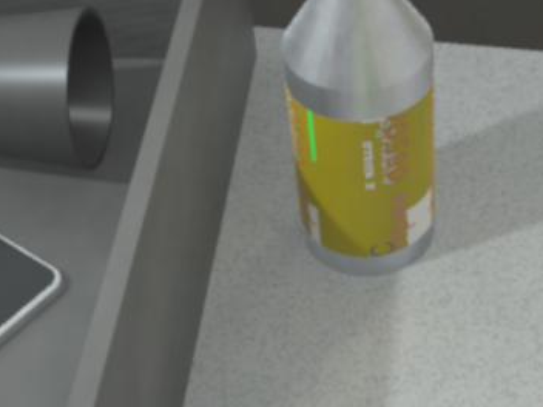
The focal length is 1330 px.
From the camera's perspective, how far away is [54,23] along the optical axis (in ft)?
2.296

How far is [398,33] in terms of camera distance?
588 millimetres

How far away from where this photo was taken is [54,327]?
667 millimetres

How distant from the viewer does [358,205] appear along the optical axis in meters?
0.639

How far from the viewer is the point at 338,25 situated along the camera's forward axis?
22.96 inches
